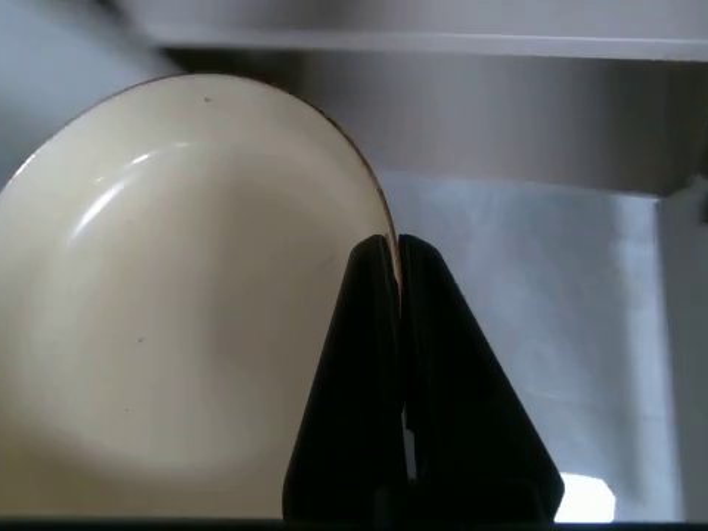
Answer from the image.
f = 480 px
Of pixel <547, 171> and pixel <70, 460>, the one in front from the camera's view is pixel <70, 460>.
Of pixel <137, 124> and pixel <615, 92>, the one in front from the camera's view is pixel <137, 124>.
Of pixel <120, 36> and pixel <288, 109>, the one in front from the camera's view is pixel <288, 109>.
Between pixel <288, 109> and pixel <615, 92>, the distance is 46.3 cm.
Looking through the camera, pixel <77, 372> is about 15.7 cm away.
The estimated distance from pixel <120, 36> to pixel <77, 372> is 20.3 cm.
